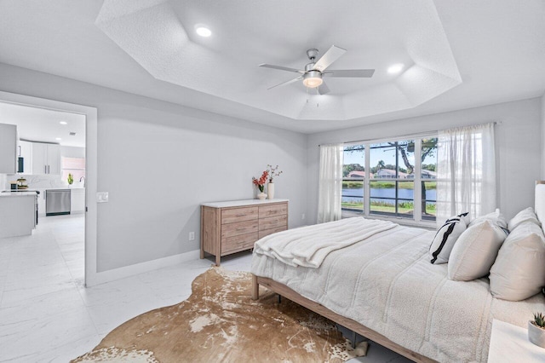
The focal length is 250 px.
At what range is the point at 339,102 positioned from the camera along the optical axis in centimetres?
432

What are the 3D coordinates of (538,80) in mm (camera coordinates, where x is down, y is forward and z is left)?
(-1112, 2775, -2932)

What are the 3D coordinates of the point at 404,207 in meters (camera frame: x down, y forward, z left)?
(0.49, 4.75, -2.48)

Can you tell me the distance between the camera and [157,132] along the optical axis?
3547 millimetres

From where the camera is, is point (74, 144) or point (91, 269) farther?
point (74, 144)

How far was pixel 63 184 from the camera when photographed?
8.91 metres

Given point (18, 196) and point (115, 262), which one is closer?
point (115, 262)

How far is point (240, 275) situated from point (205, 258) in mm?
937

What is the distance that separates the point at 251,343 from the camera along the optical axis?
1938 mm

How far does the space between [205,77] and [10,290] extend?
10.9 feet

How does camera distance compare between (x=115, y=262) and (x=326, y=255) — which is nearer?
(x=326, y=255)

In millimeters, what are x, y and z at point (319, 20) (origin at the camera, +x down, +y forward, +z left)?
(-1373, 2143, -402)

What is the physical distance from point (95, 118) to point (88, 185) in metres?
0.81

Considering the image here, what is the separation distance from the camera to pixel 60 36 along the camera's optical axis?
6.73 feet

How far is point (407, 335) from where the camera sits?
4.88 feet

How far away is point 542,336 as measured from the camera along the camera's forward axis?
96 centimetres

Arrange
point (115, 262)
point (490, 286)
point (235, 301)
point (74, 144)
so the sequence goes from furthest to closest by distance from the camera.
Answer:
point (74, 144) > point (115, 262) > point (235, 301) > point (490, 286)

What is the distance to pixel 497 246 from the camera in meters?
1.59

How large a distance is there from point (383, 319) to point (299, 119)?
3651mm

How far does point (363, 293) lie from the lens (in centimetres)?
172

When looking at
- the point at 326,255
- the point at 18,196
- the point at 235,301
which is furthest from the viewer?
the point at 18,196

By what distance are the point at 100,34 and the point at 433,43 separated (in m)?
2.86

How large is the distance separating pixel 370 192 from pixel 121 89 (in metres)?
4.59
